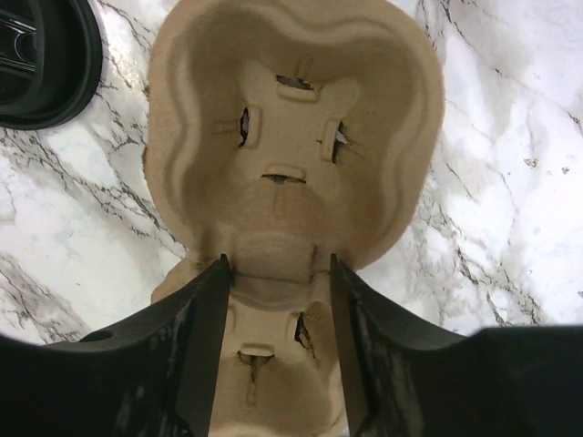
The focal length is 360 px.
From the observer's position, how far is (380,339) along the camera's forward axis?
6.9cm

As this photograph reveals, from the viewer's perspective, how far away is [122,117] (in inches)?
7.63

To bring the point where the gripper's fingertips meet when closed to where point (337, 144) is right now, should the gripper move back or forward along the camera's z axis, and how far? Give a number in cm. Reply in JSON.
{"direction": "forward", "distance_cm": 2.3}

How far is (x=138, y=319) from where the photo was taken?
87 millimetres

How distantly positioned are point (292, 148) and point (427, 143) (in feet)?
0.22

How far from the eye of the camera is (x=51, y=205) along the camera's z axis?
21.3 centimetres

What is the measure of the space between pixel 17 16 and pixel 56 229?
116 millimetres

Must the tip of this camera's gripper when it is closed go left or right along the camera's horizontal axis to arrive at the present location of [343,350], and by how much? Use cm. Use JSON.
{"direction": "right", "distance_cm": 2.1}

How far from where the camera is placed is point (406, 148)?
13.1 cm

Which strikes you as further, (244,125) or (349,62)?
(244,125)

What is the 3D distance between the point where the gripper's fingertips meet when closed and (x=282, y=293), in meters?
0.01

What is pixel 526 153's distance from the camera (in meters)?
0.20

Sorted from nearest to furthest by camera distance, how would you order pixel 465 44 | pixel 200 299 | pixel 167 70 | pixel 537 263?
1. pixel 200 299
2. pixel 167 70
3. pixel 465 44
4. pixel 537 263

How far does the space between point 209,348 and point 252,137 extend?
3.95 inches

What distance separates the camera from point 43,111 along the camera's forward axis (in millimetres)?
182

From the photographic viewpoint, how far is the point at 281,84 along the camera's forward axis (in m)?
0.16

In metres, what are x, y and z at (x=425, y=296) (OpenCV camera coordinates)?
(0.087, 0.050, 0.234)

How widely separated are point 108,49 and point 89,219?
9.8cm

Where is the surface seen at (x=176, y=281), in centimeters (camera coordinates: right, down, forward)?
(-5.4, 2.8, 16.4)

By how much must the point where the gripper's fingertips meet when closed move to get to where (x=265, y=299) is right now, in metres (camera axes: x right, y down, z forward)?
(-0.006, 0.015, 0.007)

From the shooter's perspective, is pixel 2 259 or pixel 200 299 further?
pixel 2 259

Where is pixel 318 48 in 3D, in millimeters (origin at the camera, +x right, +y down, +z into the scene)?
(9, -61, 127)

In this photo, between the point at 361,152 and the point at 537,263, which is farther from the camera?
the point at 537,263

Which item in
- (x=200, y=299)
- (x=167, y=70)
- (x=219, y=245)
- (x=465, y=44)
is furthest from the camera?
(x=465, y=44)

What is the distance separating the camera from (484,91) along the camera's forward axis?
18.8 centimetres

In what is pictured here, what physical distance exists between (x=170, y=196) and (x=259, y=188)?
4.5cm

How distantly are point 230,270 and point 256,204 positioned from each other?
1.28 inches
